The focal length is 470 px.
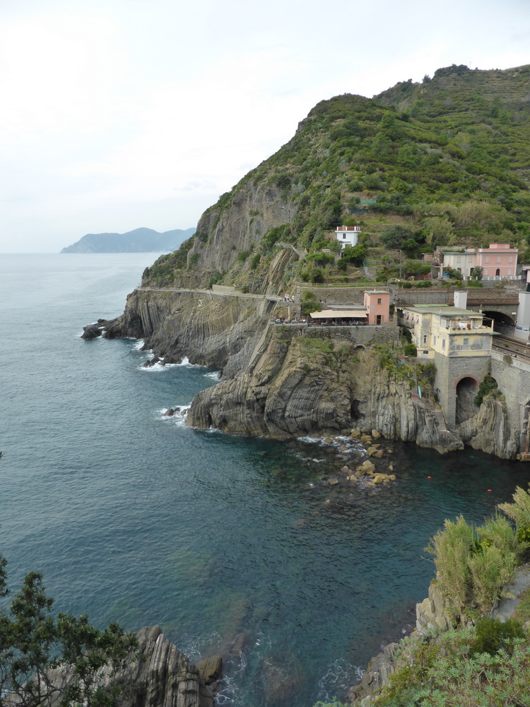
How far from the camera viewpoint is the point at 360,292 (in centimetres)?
6288

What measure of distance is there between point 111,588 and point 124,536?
5.62 metres

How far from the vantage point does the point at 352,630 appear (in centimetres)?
2702

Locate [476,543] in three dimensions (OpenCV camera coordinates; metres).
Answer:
(11.37, 10.22, 25.16)

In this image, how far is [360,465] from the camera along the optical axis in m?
44.9

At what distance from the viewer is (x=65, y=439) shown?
53719mm

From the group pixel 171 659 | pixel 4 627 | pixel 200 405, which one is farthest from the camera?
pixel 200 405

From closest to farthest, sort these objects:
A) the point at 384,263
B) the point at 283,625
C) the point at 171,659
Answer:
the point at 171,659
the point at 283,625
the point at 384,263

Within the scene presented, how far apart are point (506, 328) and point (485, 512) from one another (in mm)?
32817

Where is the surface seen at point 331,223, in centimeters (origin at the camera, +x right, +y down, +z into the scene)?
(1112, -2173, 7812)

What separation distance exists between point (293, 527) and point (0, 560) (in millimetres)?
23040

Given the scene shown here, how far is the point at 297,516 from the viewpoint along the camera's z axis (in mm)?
37625

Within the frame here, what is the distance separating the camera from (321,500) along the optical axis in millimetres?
39719

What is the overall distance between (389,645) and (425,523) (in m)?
13.2

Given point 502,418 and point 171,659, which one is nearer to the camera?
point 171,659

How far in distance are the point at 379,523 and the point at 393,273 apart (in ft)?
131

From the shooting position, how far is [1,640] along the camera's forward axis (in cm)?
1578

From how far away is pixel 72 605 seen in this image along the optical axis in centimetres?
2903

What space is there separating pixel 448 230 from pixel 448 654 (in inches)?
2688

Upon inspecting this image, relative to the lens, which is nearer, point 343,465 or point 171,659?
point 171,659

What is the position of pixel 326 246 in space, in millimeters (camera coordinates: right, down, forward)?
(9507, -16411, 72000)

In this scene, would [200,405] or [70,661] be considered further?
[200,405]

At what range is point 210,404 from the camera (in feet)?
182
